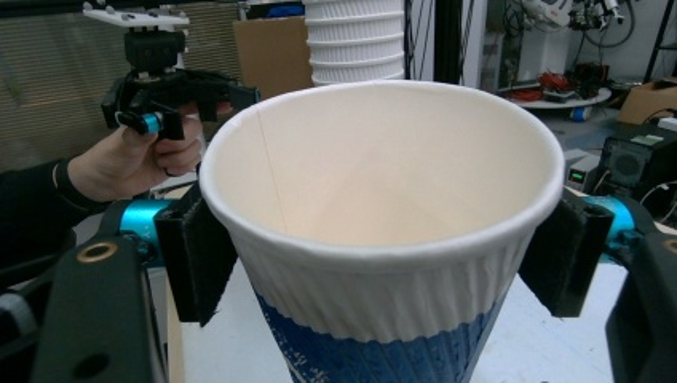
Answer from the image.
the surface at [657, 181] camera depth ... 135 cm
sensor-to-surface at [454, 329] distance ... 6 cm
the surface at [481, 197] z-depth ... 10 cm
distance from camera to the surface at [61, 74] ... 207 cm
